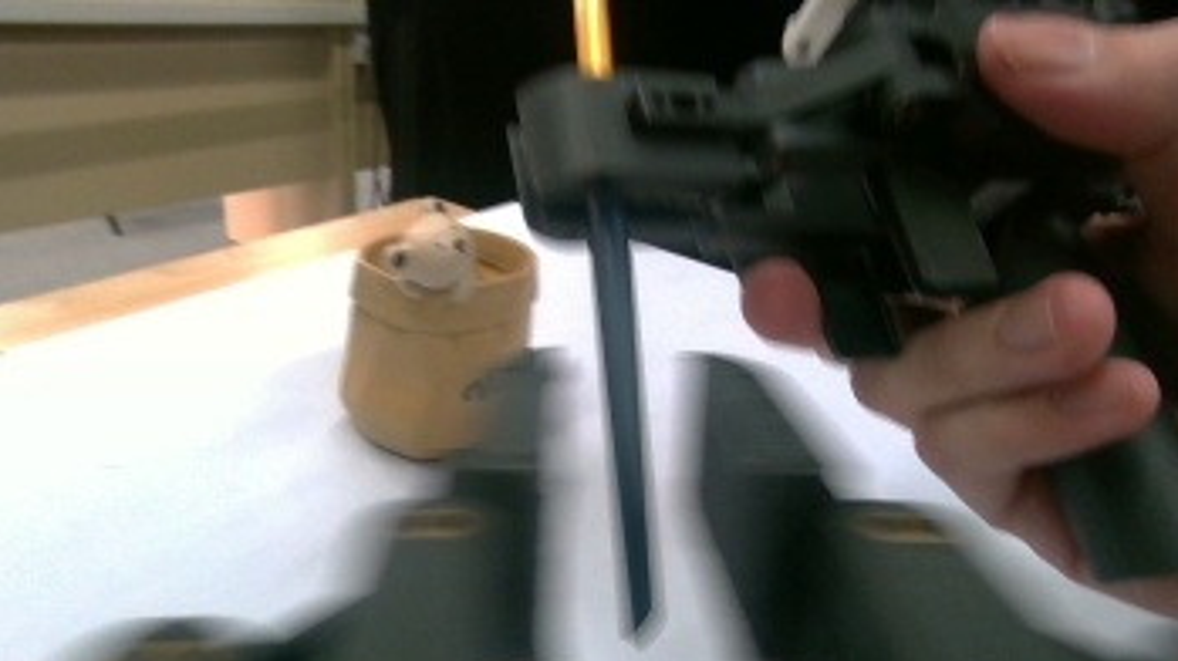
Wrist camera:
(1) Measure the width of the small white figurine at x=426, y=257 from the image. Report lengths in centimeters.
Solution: 3.3
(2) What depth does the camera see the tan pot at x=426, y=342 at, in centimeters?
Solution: 28.0
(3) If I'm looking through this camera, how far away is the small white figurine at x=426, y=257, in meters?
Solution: 0.257
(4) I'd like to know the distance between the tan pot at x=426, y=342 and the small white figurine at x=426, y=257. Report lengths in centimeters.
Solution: 3.6
